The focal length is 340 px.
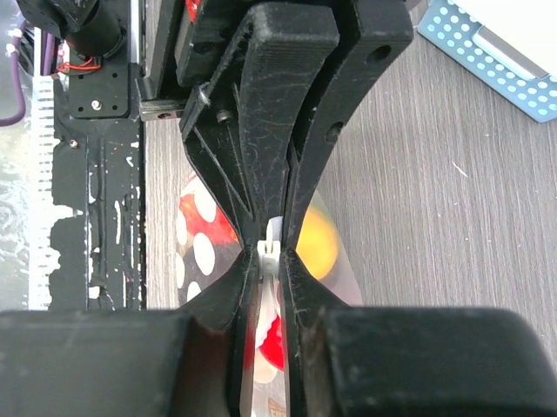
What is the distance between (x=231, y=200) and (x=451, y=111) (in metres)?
0.358

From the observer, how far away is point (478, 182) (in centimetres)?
40.4

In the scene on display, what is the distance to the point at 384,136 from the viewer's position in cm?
40.7

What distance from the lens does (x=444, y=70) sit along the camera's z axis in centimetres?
41.6

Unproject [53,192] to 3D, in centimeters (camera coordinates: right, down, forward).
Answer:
(-25.7, -2.3, 39.5)

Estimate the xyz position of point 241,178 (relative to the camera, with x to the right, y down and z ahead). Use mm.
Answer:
(-14, -15, 150)

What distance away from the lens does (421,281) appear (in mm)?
392

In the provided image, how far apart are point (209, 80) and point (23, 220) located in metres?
0.389

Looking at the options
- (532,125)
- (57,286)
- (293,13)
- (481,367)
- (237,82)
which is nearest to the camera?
(481,367)

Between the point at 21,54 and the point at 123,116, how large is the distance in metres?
0.151

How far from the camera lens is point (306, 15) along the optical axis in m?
0.084

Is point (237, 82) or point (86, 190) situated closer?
point (237, 82)

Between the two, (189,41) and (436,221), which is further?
(436,221)

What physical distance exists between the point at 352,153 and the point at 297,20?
13.20 inches

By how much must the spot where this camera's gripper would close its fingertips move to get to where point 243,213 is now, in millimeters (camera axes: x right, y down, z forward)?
(-12, -17, 11)

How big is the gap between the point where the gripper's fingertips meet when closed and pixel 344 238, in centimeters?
26.1

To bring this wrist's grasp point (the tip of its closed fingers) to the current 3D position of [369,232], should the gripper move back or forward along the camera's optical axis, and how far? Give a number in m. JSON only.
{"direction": "forward", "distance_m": 0.248}

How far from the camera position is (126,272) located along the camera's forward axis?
15.36 inches

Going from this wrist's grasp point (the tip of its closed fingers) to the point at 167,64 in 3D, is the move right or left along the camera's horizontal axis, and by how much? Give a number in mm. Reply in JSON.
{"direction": "left", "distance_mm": 37}

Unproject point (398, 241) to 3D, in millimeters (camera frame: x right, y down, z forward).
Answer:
(144, 33, 396)

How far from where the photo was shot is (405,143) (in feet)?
1.335

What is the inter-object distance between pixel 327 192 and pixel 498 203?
0.203 m

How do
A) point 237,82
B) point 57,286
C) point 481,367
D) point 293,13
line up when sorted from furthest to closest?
point 57,286 > point 237,82 > point 293,13 > point 481,367

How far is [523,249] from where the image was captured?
0.397 metres

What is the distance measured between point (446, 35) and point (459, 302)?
309mm

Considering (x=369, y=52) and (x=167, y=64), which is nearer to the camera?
(x=369, y=52)

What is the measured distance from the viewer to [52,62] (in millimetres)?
413
